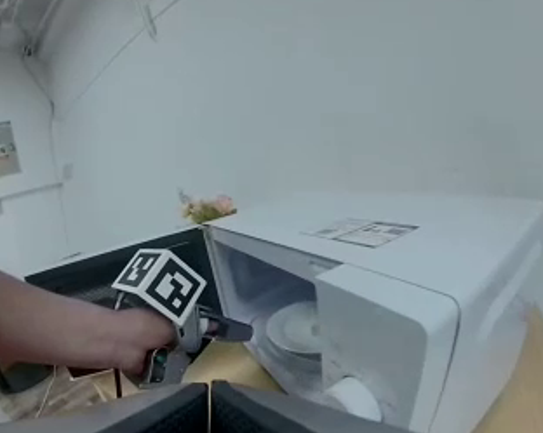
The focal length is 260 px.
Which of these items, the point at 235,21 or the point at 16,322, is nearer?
the point at 16,322

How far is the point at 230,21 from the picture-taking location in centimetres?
107.5

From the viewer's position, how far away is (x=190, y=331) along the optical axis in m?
0.269

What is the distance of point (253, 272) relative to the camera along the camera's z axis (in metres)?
0.525

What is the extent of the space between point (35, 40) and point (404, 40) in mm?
3183

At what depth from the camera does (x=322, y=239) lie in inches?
9.77

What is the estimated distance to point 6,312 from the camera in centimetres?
15.8

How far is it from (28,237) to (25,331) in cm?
266.9

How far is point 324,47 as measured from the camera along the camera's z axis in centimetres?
93.3

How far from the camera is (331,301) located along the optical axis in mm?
161

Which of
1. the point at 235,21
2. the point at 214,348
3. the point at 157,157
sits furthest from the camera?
the point at 157,157

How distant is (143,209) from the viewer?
1.589m

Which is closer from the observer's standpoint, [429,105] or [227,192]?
[429,105]

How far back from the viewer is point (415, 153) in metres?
0.870

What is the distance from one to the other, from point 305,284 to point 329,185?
0.533 meters

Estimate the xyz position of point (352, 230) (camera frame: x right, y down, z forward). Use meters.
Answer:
(0.078, 0.013, 0.258)

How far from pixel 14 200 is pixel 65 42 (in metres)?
1.579

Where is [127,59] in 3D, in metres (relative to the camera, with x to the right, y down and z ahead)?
(-0.864, -1.047, 1.428)

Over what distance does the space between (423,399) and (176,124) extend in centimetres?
147.3

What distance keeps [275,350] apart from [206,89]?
1.209 m

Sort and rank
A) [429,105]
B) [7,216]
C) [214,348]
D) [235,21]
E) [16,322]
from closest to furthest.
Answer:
[16,322] < [214,348] < [429,105] < [235,21] < [7,216]

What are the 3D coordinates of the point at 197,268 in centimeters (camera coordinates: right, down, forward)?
(-13.5, 9.6, 46.4)

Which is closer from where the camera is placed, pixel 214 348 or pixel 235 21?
pixel 214 348
